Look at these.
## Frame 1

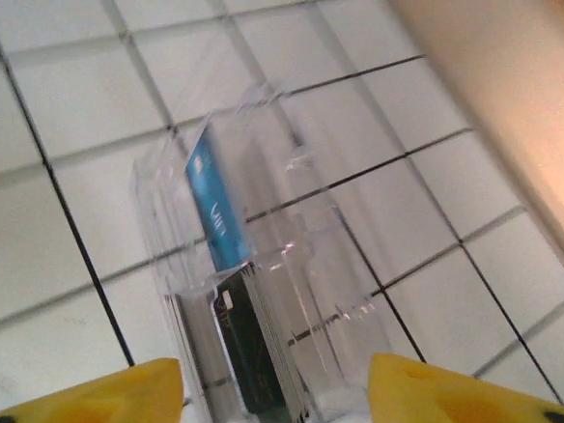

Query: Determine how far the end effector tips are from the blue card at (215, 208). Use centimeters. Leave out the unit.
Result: 16.5
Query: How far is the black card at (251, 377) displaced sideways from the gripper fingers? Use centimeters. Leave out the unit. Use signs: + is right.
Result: -1.0
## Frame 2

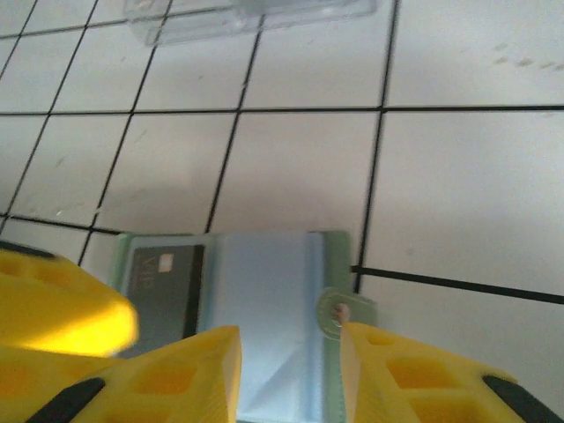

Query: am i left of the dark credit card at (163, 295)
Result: no
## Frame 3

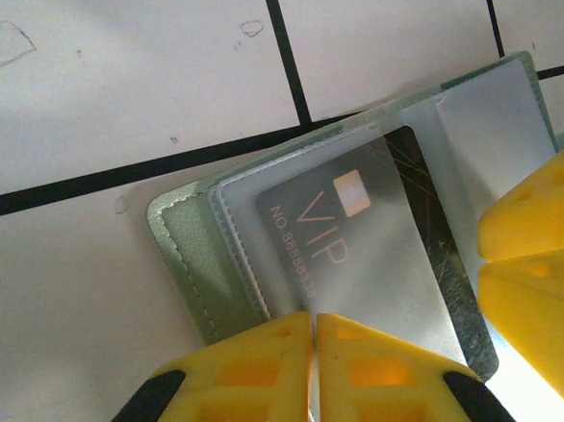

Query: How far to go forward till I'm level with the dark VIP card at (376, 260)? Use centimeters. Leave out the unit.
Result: 1.6
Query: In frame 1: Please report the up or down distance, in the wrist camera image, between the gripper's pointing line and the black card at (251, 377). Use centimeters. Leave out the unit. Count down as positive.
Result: +9.7
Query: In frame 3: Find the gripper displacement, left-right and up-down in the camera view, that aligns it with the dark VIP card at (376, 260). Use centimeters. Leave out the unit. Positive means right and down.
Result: +1.7, -1.0
